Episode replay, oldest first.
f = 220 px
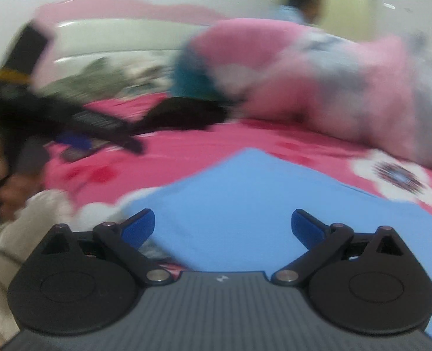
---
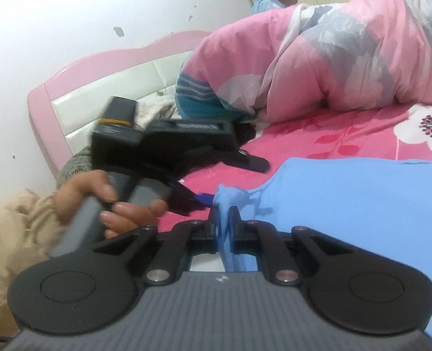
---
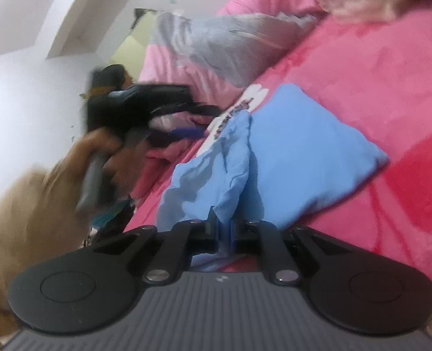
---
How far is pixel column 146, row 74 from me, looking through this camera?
Maybe 60.2 centimeters.
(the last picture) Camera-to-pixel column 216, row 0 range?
That's 194.7 centimeters.
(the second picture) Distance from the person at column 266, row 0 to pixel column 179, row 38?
Around 73.0 centimeters, point to point.
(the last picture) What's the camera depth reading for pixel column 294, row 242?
The camera is 8.2 centimeters from pixel column 294, row 242.
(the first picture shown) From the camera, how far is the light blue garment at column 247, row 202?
It's roughly 28.9 centimeters from the lens.
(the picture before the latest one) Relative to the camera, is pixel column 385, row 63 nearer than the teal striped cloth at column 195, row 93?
yes
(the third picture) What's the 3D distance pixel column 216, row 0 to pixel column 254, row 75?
221.5 centimeters
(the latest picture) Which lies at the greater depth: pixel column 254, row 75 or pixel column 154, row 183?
That's pixel column 154, row 183.
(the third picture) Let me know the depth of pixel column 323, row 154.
12.3 centimeters or so.
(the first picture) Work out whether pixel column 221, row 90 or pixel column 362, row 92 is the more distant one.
Farther: pixel column 221, row 90
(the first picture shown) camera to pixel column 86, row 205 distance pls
Depth: 26.9 centimeters.
